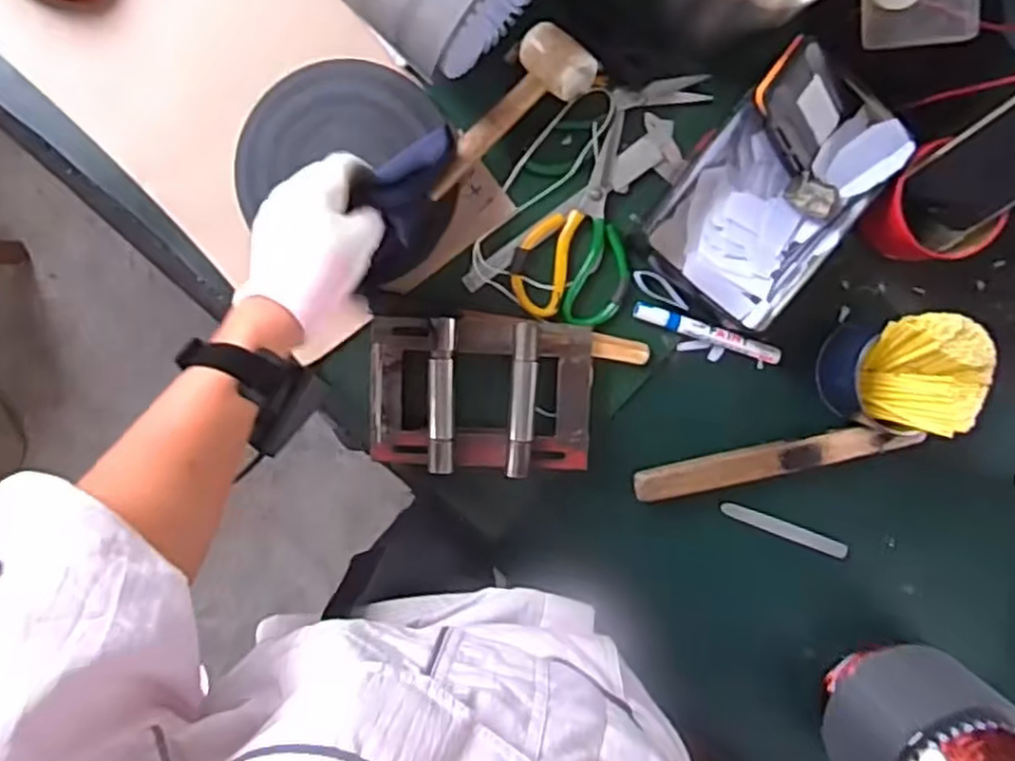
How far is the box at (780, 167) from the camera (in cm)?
62.4
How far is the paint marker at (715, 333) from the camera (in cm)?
67.8
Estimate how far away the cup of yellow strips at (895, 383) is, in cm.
64.3
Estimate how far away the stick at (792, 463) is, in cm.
68.5
